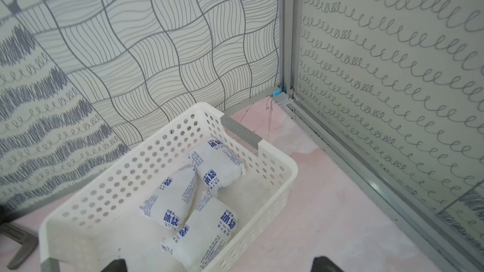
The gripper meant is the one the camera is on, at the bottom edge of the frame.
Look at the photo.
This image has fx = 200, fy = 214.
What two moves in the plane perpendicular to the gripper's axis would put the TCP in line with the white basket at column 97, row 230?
20.6 cm to the left, 16.8 cm down
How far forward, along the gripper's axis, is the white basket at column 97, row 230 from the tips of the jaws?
18.4 cm
